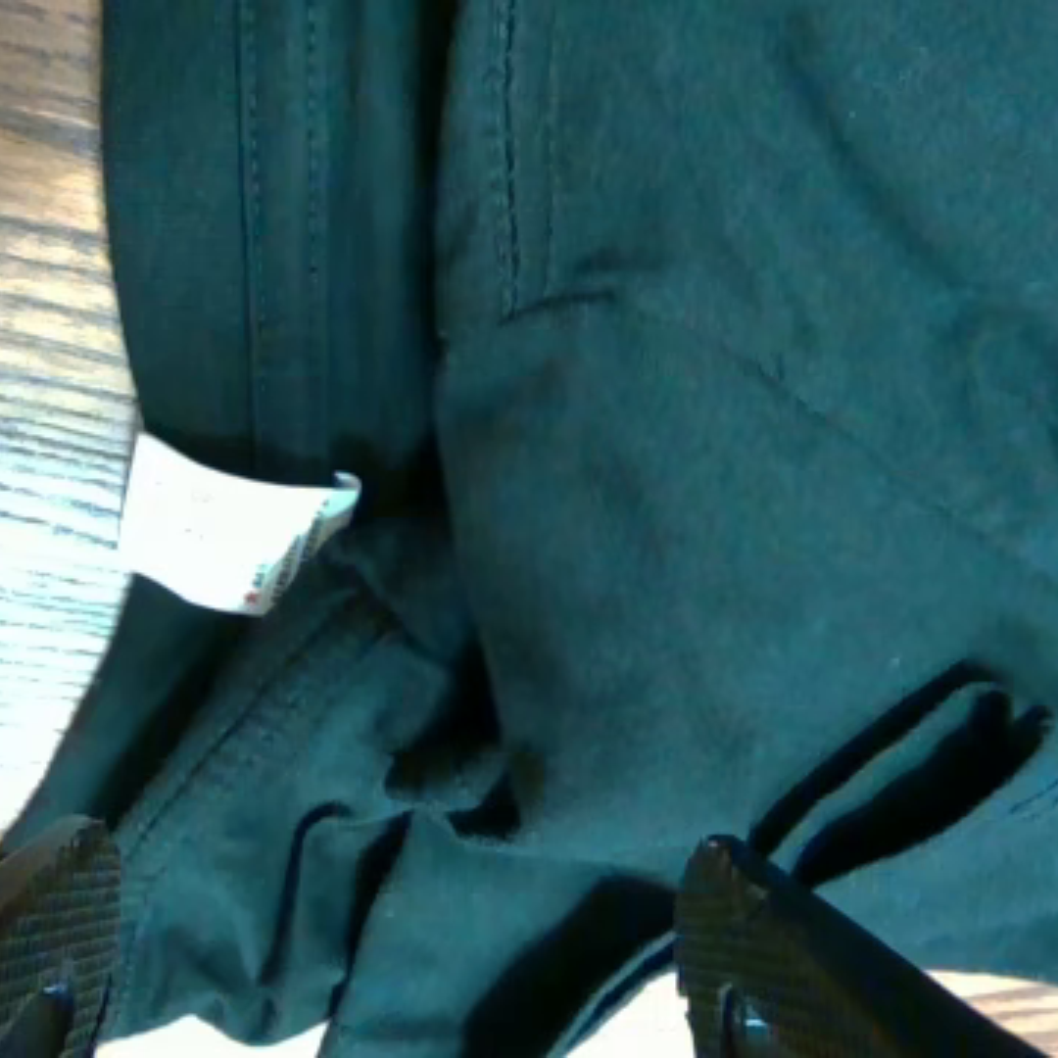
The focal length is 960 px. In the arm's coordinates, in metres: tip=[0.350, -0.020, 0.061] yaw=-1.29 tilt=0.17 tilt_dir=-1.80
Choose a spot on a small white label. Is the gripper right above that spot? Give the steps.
Small white label: at (221, 533)
Going straight down, the gripper lands at: (340, 540)
Gap right in the picture ≈ -0.017 m
Gap up in the picture ≈ 0.002 m
Picture right, in the arm's axes = (cos(yaw), sin(yaw)) = (cos(-1.29), sin(-1.29)) = (0.277, -0.961)
Picture up, in the arm's axes = (-sin(yaw), cos(yaw)) = (0.961, 0.277)
Move = gap right × picture right + gap up × picture up = -0.017 × (0.277, -0.961) + 0.002 × (0.961, 0.277) = (-0.003, 0.017) m
New position = tip + move = (0.350, -0.020) + (-0.003, 0.017) = (0.347, -0.003) m
Distance to move = √((-0.003)² + 0.017²) = 0.017 m
Lined up (within 0.02 m)? 0.017 < 0.02, so yes
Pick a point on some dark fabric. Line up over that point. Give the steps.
Dark fabric: at (792, 312)
Going straight down, the gripper lands at: (340, 540)
Gap right in the picture ≈ 0.068 m
Gap up in the picture ≈ 0.034 m
Picture right, in the arm's axes = (cos(yaw), sin(yaw)) = (cos(-1.29), sin(-1.29)) = (0.277, -0.961)
Picture up, in the arm's axes = (-sin(yaw), cos(yaw)) = (0.961, 0.277)
Move = gap right × picture right + gap up × picture up = 0.068 × (0.277, -0.961) + 0.034 × (0.961, 0.277) = (0.052, -0.056) m
New position = tip + move = (0.350, -0.020) + (0.052, -0.056) = (0.402, -0.076) m
Distance to move = √(0.052² + (-0.056)²) = 0.076 m
Lined up already (within 0.02 m)? 0.076 ≥ 0.02, so no
